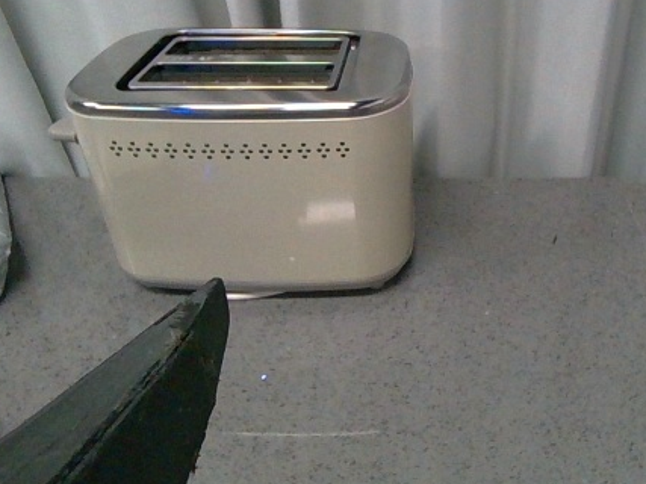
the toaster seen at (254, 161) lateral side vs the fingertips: left
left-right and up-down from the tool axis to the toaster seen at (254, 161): left: 0.120 m, down: 0.141 m
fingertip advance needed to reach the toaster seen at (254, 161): 0.287 m
